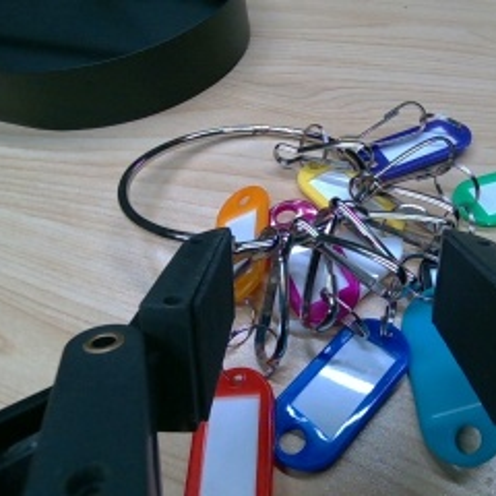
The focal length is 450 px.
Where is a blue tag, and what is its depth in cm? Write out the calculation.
Position in the image: (327, 404)
Opposite edges: (278, 460), (397, 329)
Span in the image = √((397 - 278)² + (460 - 329)²) = 177 px
Physical span ≈ 4.7 cm
Depth = focal length · physical span / span in the image = 450 · 4.7 / 177 = 11.9 cm
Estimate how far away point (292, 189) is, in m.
0.174
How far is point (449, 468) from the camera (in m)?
0.109
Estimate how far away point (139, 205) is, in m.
0.175
